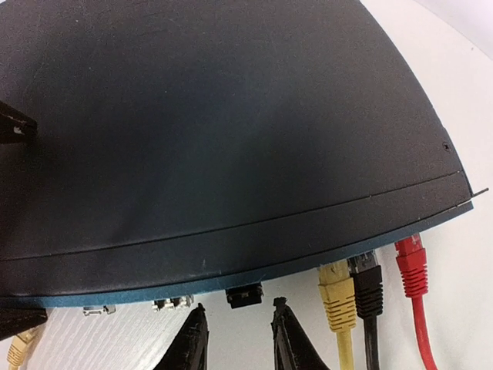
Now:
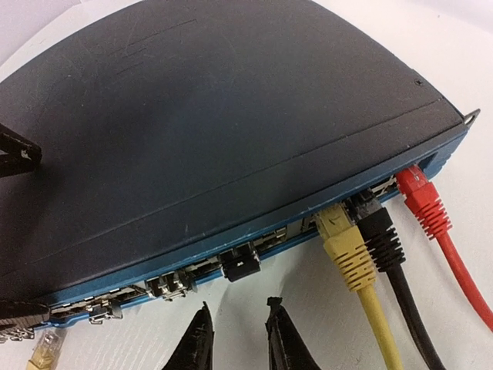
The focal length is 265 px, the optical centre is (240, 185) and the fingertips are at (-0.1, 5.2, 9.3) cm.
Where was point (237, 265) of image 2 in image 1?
[242, 297]
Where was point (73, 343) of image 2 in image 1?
[61, 320]
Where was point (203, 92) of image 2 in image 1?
[236, 97]
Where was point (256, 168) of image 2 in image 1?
[278, 212]
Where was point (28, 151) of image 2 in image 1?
[22, 128]
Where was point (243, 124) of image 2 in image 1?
[274, 155]
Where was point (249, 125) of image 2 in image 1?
[280, 157]
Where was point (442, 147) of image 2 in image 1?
[445, 221]
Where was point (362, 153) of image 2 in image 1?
[379, 217]
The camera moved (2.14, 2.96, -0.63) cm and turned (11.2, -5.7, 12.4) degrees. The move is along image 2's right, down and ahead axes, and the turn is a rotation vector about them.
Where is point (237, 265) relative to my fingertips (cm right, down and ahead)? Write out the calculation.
Same point in image 1: (242, 297)
Lens distortion: small
With the camera's turn undone = (242, 297) rotated by (-11.2, 5.7, -12.4) degrees = (303, 359)
Parallax in y = 359 - 265 = 94 px
Pixels from centre = 359 - 185 = 174 px
Depth = (focal length * move down - pixels from centre * move ahead) / parallax = (265 * 2.96 - 174 * (-0.63)) / 94 = (784.4 - (-109.62)) / 94 = 894.02 / 94 = 9.5 cm
Right of the camera = (x - centre x) * depth / focal length = (237 - 240) * 9.5 / 265 = -0.1 cm
Down from the camera = (y - centre y) * depth / focal length = (265 - 185) * 9.5 / 265 = 2.9 cm
From the fingertips = (right, down, depth) - fingertips = (-0.1, 2.9, 9.5) - (-0.1, 5.2, 9.3) = (0.0, -2.3, 0.2) cm
Between the fingers? no
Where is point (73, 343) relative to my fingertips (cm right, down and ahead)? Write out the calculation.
Same point in image 1: (61, 320)
Lens distortion: too large to triangulate
Estimated depth: about 10.6 cm
Right of the camera: about -9.1 cm
Down from the camera: about 8.5 cm
From the fingertips = (right, down, depth) - fingertips = (-9.1, 8.5, 10.6) - (-0.1, 5.2, 9.3) = (-9.0, 3.3, 1.3) cm
Between the fingers? no
